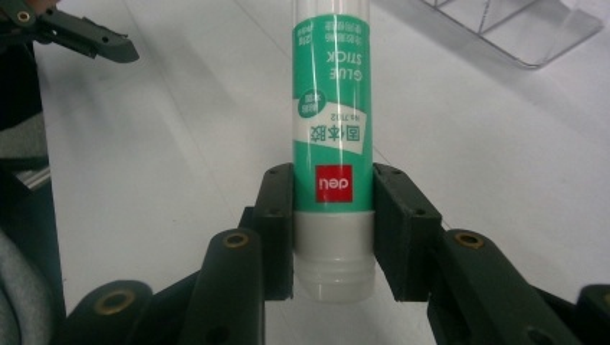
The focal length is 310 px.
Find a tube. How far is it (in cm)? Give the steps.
Pixel: (331, 61)
Edges: (294, 151), (372, 150)
Size in the image = sqrt((372 - 294)^2 + (151 - 150)^2) = 78 px
Physical size: about 2.0 cm
Depth = focal length * physical size / size in the image = 310 * 2.0 / 78 = 7.9 cm
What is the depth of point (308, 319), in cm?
15.0
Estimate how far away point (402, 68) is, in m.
0.21
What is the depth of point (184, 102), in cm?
24.1
